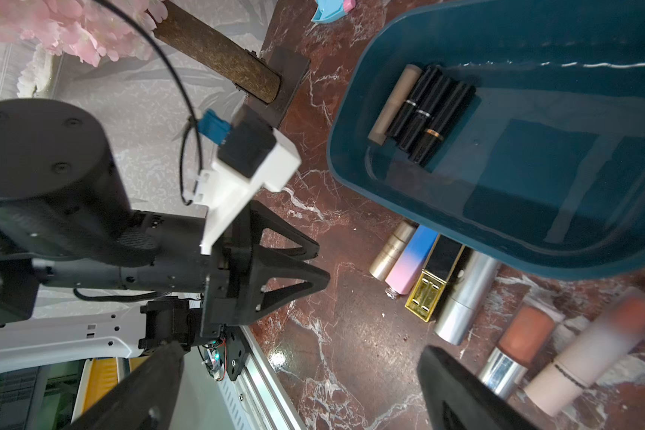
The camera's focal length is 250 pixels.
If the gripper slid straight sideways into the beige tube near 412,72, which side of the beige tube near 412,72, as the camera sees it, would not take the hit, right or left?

right

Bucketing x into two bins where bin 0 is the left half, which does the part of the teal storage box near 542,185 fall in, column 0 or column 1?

column 1

